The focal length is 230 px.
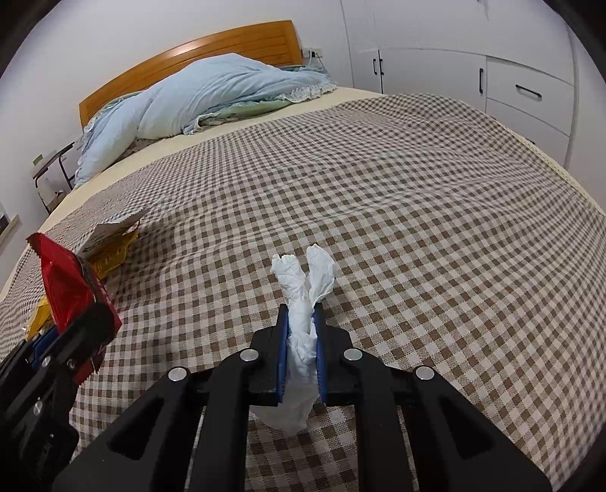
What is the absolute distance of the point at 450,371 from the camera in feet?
0.337

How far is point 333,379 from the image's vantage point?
0.066 metres

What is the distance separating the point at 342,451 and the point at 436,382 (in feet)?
0.225

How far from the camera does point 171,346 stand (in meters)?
0.139

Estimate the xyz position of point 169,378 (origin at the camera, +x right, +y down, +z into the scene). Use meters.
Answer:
(-0.045, 0.043, 0.062)

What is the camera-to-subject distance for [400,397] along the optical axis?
0.062 m

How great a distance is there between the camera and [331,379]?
0.067 meters

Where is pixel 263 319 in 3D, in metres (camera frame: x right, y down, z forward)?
(-0.025, 0.044, 0.149)

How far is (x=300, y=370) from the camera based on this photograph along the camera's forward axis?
0.305ft

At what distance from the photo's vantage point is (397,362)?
115 mm

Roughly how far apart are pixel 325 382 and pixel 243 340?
88 mm

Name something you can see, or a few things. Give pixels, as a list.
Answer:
- crumpled white tissue [303, 291]
- checked bedspread [417, 208]

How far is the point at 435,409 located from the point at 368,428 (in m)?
0.022

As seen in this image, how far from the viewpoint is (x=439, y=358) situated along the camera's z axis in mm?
110
